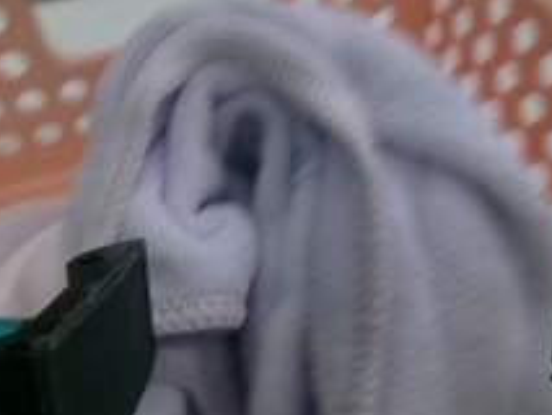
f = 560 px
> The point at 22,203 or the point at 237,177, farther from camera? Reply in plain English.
The point at 22,203 is the more distant one.
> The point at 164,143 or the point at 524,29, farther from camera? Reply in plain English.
The point at 524,29 is the more distant one.
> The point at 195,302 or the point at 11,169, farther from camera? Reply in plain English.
The point at 11,169 is the more distant one.
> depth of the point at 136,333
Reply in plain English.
It's about 8.9 cm away.
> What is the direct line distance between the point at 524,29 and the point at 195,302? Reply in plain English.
Estimated: 13.3 cm.
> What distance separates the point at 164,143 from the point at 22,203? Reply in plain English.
It's about 11.7 cm.
